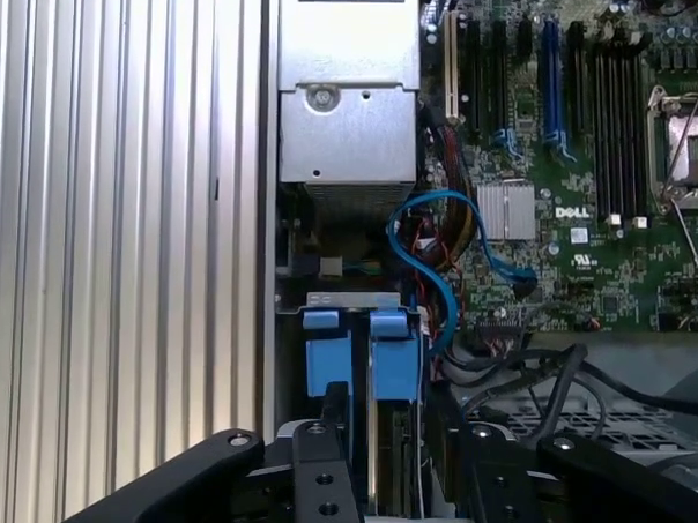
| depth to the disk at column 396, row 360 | 21.0 cm |
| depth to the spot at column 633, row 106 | 35.9 cm |
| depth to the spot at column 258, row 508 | 10.6 cm |
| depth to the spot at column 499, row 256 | 35.3 cm |
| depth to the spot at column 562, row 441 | 10.8 cm |
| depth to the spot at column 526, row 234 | 34.7 cm |
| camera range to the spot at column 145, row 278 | 36.5 cm |
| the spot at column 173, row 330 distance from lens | 36.3 cm |
